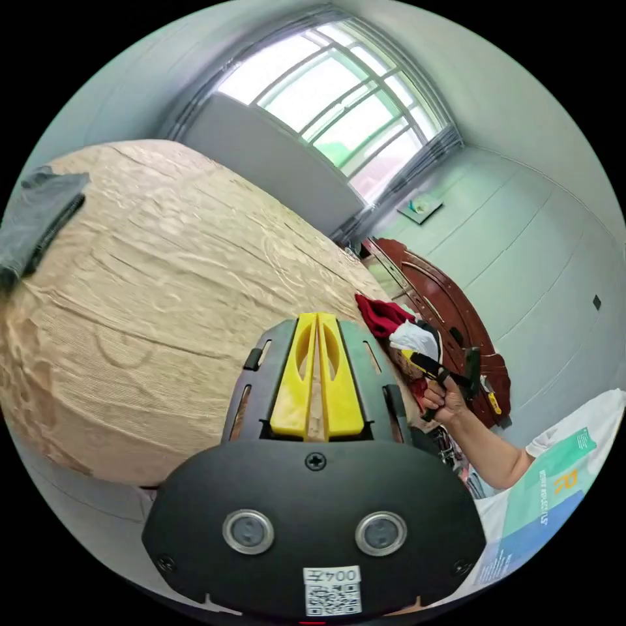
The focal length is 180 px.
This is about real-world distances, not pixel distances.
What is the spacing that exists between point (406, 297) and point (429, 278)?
1.221ft

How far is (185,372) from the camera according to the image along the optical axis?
8.91 inches

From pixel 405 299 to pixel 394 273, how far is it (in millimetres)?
365

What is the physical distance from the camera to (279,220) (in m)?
1.050

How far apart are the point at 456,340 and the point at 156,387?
1.766 meters

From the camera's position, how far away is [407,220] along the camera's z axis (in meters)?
2.108

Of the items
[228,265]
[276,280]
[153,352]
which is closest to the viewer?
[153,352]

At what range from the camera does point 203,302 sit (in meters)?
0.328

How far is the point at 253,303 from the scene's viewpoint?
0.438 m

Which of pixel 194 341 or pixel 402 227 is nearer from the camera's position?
pixel 194 341

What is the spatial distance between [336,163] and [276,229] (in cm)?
186.2

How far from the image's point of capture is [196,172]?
654 mm

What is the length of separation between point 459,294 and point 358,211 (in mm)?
1764

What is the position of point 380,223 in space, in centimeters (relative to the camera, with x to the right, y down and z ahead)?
(98.0, -141.7, 242.2)

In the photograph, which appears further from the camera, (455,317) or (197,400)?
(455,317)

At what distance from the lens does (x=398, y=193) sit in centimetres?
214.4

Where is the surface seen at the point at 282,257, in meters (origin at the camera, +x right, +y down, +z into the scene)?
(-0.137, -0.255, 0.734)

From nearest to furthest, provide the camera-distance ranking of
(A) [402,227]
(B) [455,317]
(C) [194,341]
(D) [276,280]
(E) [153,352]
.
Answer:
1. (E) [153,352]
2. (C) [194,341]
3. (D) [276,280]
4. (B) [455,317]
5. (A) [402,227]

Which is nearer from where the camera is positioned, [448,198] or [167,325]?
[167,325]

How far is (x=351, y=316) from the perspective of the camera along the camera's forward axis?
2.821 feet

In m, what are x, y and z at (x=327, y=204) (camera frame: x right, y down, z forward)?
(0.170, -1.505, 2.150)

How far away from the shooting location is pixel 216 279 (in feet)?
1.295

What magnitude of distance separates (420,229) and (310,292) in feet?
6.894
